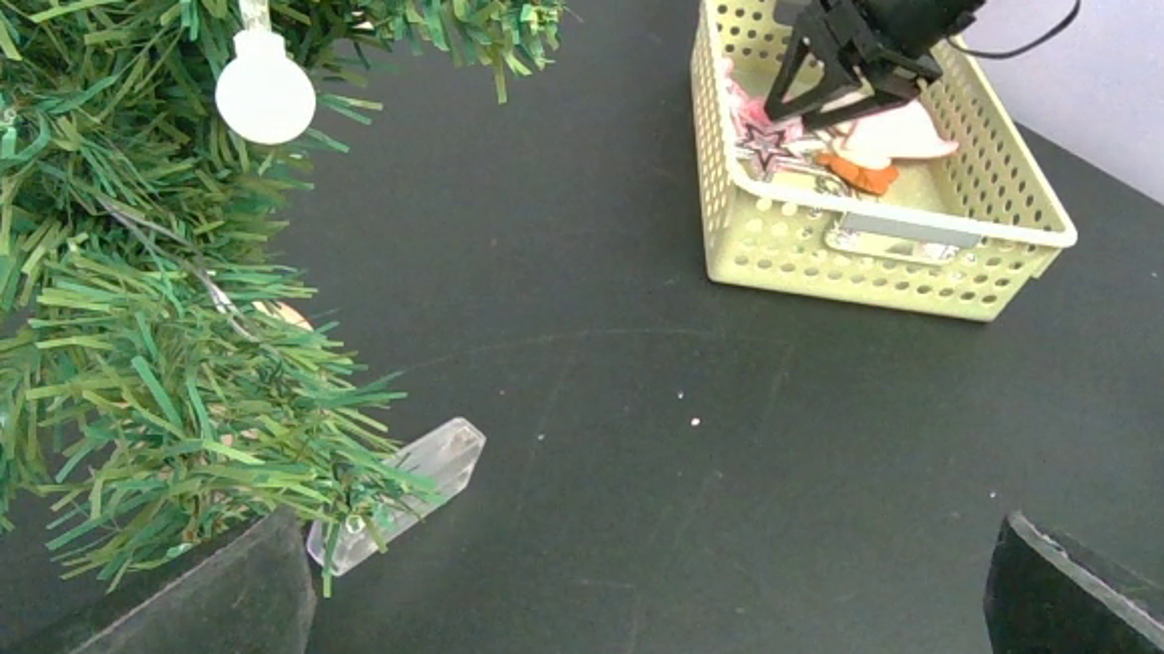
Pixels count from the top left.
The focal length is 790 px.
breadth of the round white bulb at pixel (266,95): 1.5 centimeters
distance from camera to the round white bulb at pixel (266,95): 13.2 centimeters
